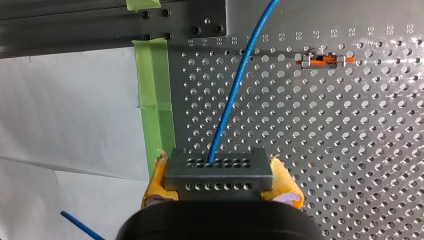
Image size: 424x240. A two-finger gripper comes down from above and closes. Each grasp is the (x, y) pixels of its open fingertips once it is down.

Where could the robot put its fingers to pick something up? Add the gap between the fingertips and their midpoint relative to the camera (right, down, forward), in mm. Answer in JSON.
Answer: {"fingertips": [[325, 76], [328, 45]], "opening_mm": 36, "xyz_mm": [137, -81, 364]}

